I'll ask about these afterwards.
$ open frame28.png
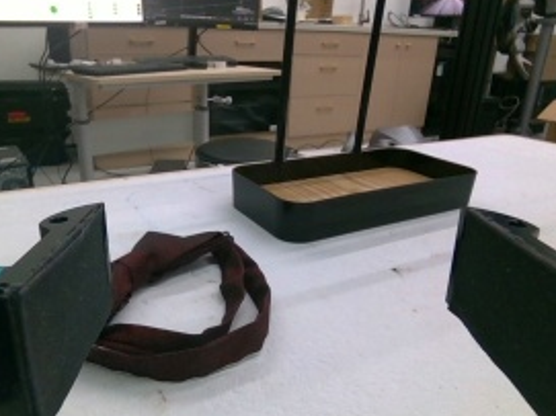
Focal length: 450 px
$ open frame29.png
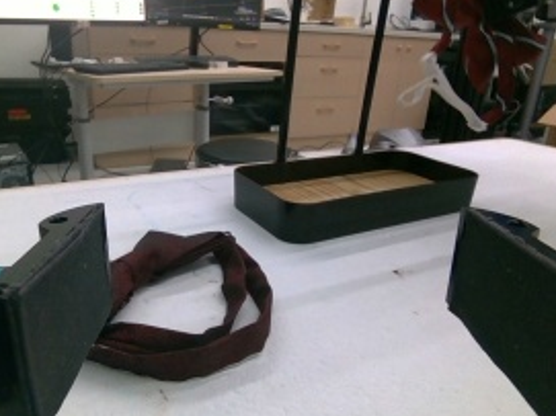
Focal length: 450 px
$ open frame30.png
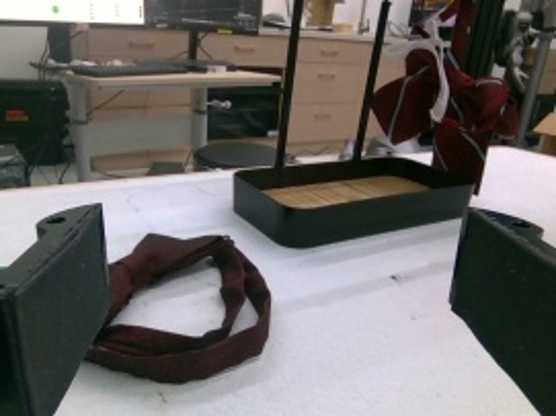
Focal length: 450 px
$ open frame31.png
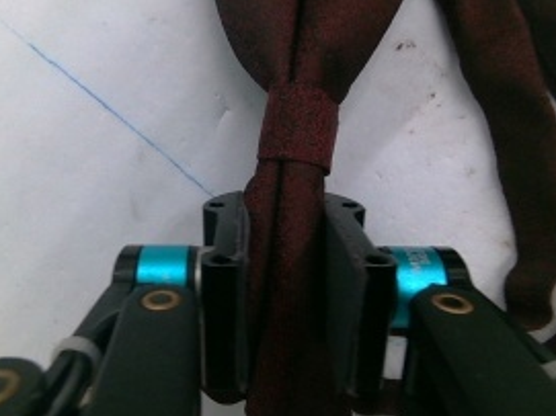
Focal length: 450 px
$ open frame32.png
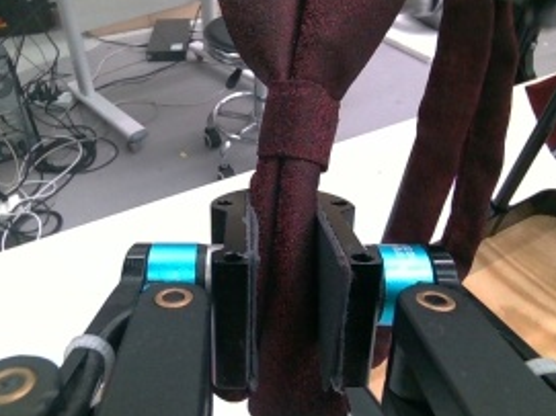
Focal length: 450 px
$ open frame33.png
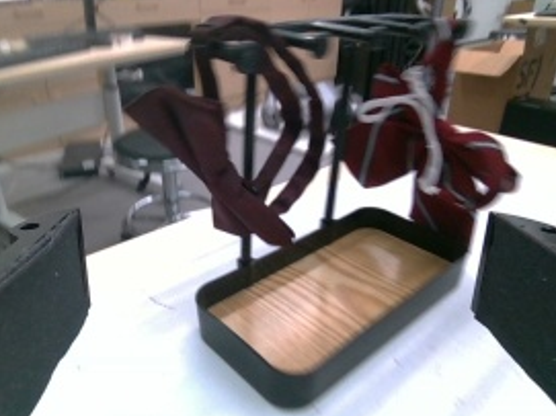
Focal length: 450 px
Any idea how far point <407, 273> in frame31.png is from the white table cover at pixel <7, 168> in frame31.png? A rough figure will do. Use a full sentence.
The segment joining point <407, 273> in frame31.png and the white table cover at pixel <7, 168> in frame31.png has a length of 11 cm.

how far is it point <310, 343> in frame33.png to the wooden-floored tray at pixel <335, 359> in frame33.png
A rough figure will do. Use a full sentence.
The straight-line distance between point <310, 343> in frame33.png and the wooden-floored tray at pixel <335, 359> in frame33.png is 3 cm.

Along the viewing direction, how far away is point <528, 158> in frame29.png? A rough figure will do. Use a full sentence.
The estimated depth of point <528, 158> in frame29.png from the camera is 60 cm.

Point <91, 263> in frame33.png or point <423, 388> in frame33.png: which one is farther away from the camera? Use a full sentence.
Comparing how far point <91, 263> in frame33.png and point <423, 388> in frame33.png are from the camera, the farther is point <91, 263> in frame33.png.

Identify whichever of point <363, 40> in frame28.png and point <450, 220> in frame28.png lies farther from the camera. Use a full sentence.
Ranking point <363, 40> in frame28.png and point <450, 220> in frame28.png by depth, the farther comes out as point <363, 40> in frame28.png.

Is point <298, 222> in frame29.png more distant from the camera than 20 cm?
Yes.

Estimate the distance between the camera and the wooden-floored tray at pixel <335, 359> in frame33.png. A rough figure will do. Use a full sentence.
The camera sees the wooden-floored tray at pixel <335, 359> in frame33.png at a depth of 25 cm.

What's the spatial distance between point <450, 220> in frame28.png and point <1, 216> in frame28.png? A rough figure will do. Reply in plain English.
Straight-line distance, point <450, 220> in frame28.png to point <1, 216> in frame28.png: 35 cm.

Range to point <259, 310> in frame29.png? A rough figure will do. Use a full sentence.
Point <259, 310> in frame29.png lies at roughly 23 cm from the camera.

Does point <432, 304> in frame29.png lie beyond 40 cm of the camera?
No.

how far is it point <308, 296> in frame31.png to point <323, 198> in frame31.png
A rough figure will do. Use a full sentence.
The Euclidean distance from point <308, 296> in frame31.png to point <323, 198> in frame31.png measures 2 cm.

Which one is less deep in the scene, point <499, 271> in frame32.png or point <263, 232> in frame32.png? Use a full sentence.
Of point <499, 271> in frame32.png and point <263, 232> in frame32.png, nearest the camera position is point <263, 232> in frame32.png.

